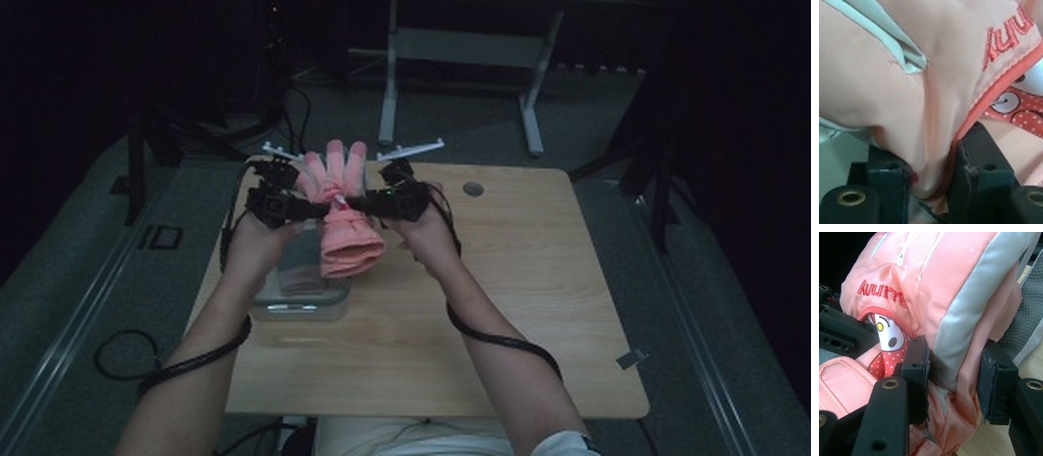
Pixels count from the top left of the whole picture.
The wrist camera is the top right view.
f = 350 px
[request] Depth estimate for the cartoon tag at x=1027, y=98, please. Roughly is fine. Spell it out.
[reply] ten centimetres
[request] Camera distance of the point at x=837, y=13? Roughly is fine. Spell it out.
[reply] eight centimetres
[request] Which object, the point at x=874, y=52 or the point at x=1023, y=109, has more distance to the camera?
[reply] the point at x=1023, y=109
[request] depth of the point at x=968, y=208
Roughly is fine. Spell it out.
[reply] eight centimetres
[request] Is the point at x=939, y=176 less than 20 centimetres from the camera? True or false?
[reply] true
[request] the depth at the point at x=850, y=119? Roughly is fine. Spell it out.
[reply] eight centimetres
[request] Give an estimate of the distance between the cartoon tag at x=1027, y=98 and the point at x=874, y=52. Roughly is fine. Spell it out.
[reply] five centimetres
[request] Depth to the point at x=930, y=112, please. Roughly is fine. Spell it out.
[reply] nine centimetres
